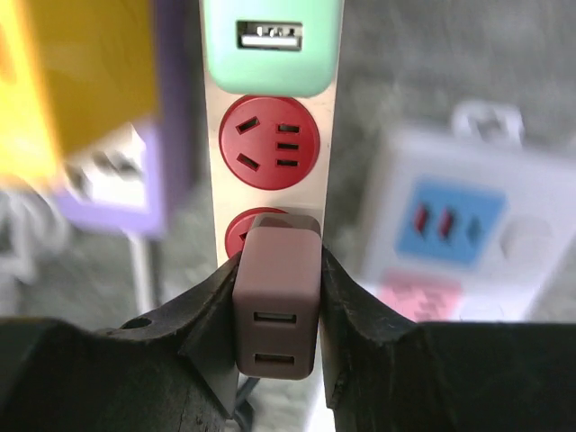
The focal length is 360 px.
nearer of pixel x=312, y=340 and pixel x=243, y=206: pixel x=312, y=340
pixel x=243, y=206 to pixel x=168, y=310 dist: 6.1 cm
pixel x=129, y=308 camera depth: 21.8 cm
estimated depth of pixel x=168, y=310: 8.4 cm
